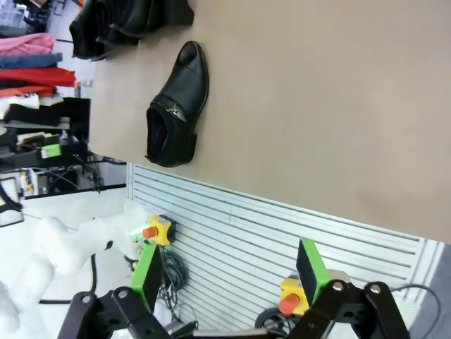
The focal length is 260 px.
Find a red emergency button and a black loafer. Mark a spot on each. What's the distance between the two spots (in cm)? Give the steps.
Red emergency button: pixel (287, 305), depth ≈ 49.3 cm
Black loafer: pixel (174, 111), depth ≈ 47.9 cm
Offset across the image ≈ 46.7 cm
Depth offset = 49.3 − 47.9 = 1.4 cm
Distance = √(offset across the image² + depth offset²) = √(46.7² + 1.4²) = 46.7 cm
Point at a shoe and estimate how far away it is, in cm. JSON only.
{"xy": [146, 15], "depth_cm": 45.7}
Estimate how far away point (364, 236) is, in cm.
47.5
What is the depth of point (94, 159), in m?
2.704
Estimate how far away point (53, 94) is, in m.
1.509
